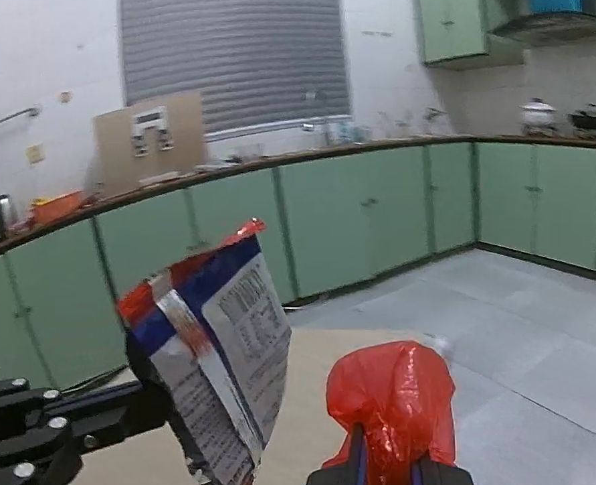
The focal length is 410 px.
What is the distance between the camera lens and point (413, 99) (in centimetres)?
288.8

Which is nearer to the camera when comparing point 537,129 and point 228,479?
point 228,479

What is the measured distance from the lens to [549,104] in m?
2.364

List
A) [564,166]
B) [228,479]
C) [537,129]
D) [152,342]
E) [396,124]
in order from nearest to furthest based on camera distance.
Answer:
[152,342], [228,479], [564,166], [537,129], [396,124]

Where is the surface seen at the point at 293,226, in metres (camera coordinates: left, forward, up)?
(0.024, 2.050, 0.082)

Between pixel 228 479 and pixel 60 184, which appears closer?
pixel 228 479

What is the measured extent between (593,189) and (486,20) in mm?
1359

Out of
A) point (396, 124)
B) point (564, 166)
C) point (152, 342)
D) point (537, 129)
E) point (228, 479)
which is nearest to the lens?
point (152, 342)

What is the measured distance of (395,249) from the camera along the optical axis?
2.334 m

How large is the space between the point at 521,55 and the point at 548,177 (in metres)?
1.098

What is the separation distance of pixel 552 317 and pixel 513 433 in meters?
0.833

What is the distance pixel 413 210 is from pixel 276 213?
2.779 ft

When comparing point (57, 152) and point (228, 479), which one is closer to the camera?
point (228, 479)

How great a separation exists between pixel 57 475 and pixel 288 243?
6.426ft

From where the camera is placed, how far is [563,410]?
0.998m

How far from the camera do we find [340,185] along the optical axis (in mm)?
2114

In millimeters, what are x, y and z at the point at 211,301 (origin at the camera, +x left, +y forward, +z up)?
(34, 160, -22)

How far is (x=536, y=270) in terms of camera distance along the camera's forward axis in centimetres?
213.2

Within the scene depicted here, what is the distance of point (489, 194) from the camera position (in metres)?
2.461

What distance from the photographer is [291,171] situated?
2.002m

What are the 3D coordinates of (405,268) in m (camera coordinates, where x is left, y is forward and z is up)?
(-0.655, 2.471, -0.153)

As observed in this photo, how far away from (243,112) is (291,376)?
207.3 cm

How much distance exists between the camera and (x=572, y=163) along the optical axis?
1.850 meters
